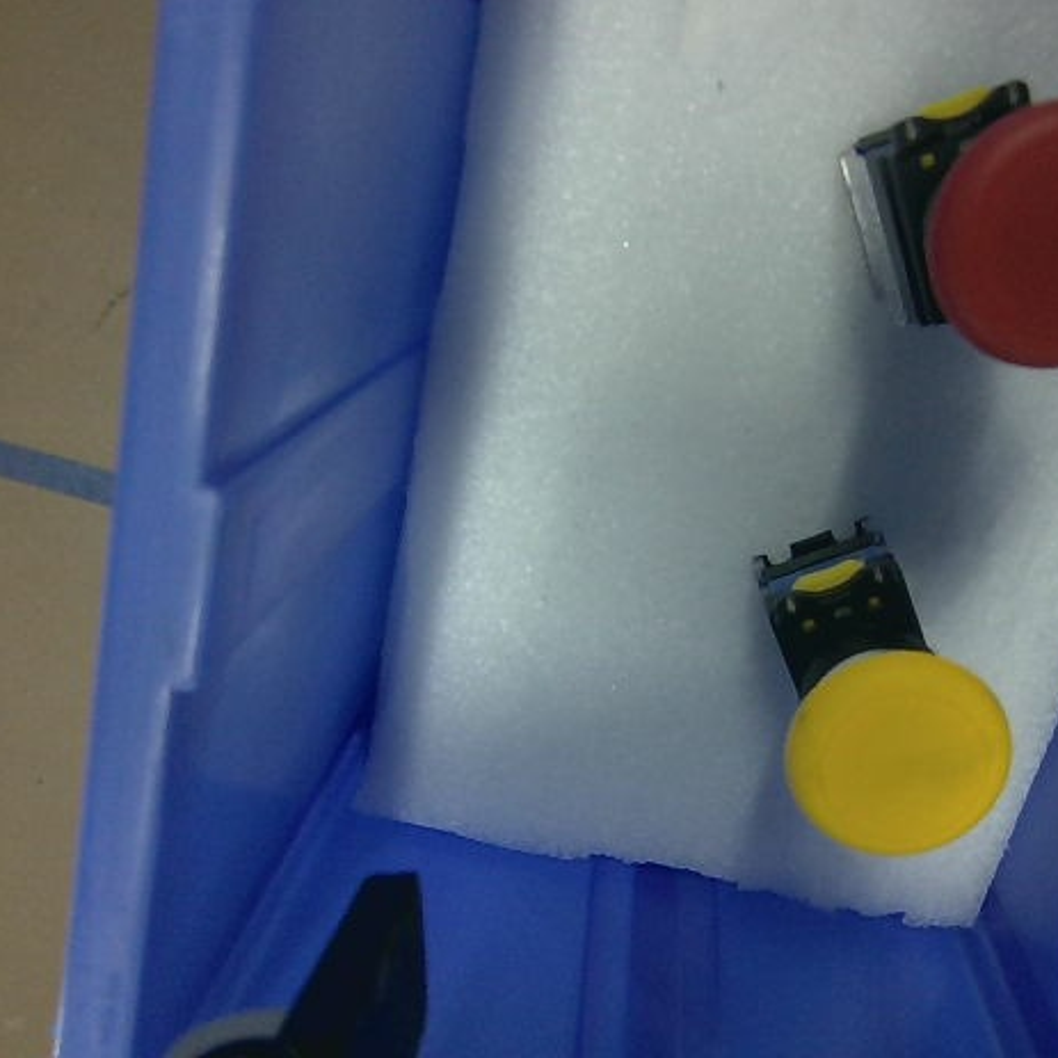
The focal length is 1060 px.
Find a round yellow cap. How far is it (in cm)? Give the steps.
Position in the image: (901, 748)
Edges: (784, 752), (1011, 752)
Size in the image = 1011 − 784 = 227 px
Actual size ≈ 3.7 cm
Depth = focal length × actual size ÷ size in the image = 1060 × 3.7 ÷ 227 = 17.3 cm
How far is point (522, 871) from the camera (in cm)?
27.0
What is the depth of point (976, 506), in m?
0.24
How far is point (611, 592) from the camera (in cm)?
25.1
